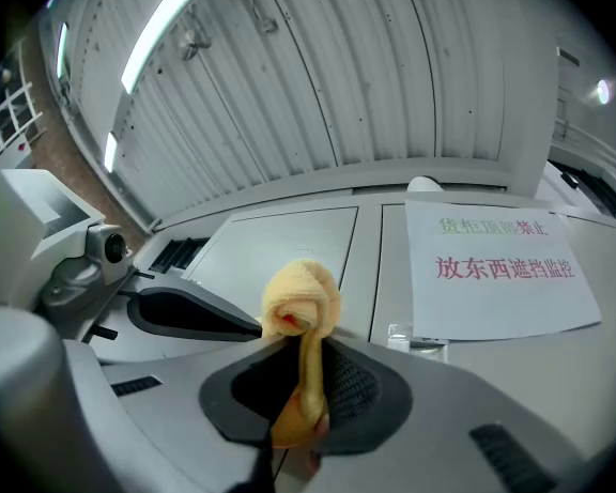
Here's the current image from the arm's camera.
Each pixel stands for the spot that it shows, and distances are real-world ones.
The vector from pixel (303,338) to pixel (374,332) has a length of 52 millimetres.
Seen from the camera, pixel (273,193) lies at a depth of 1429 millimetres.
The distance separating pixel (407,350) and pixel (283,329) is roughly 84 millimetres.
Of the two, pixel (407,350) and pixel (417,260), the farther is pixel (417,260).
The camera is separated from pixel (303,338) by 97 millimetres.
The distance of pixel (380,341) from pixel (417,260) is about 78 millimetres.
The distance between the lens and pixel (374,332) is 103 millimetres.
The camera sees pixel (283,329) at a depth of 94 millimetres.
